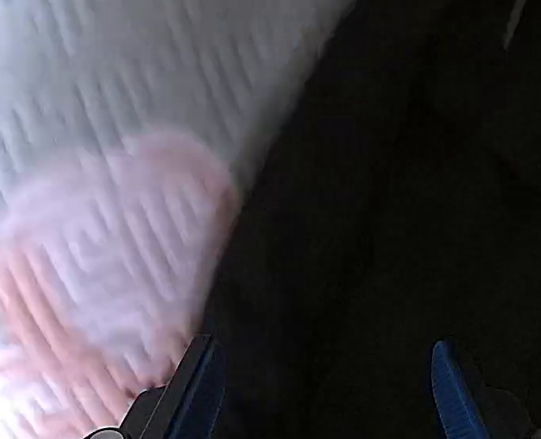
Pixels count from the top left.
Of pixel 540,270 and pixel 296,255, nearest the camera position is pixel 296,255.
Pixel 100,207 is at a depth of 160 mm.
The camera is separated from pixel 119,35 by 157 mm.
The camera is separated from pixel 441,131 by 197 mm.
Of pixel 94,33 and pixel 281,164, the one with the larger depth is pixel 281,164.
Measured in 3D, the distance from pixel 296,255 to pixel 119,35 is 102 mm.
